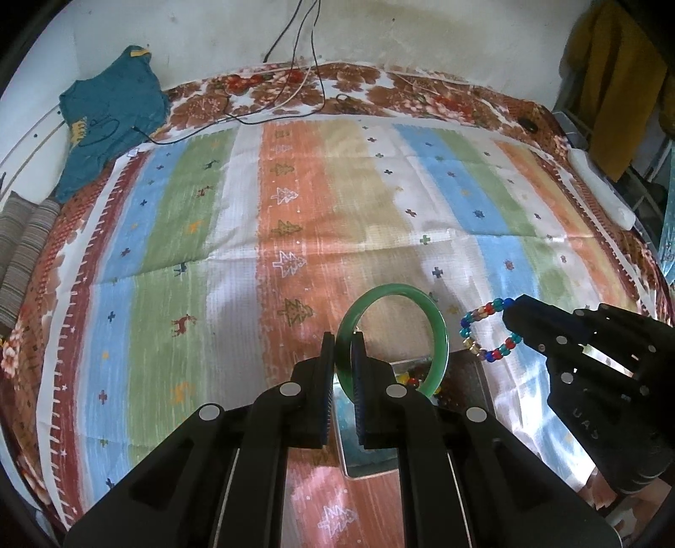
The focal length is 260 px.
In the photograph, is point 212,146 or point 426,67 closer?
point 212,146

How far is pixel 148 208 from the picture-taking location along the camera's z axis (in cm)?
35.5

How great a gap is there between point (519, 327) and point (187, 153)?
62.7 centimetres

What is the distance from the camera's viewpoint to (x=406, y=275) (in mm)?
329

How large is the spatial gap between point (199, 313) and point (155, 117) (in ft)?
2.206

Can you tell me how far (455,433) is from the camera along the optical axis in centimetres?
6.4

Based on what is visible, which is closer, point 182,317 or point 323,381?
point 323,381

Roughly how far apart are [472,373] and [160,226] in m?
0.467

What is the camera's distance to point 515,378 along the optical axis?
0.253m

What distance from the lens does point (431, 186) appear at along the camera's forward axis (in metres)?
0.435

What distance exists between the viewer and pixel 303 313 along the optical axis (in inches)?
11.41

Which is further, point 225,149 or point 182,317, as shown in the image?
point 225,149

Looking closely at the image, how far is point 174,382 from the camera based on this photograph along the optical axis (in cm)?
22.3

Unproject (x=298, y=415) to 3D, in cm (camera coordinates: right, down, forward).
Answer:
(-1.4, 4.2, 7.1)

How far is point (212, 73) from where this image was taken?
0.610m

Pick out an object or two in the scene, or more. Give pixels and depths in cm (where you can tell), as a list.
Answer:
- shiny metal tray (371, 463)
- teal garment (110, 113)
- bead bracelet (474, 324)
- green bangle (438, 332)
- striped cloth (295, 210): 37.3 cm
- floral sheet (379, 88): 65.3 cm

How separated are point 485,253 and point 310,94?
632 mm

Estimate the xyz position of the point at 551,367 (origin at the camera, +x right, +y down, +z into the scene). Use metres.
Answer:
(0.101, 0.044, 0.090)
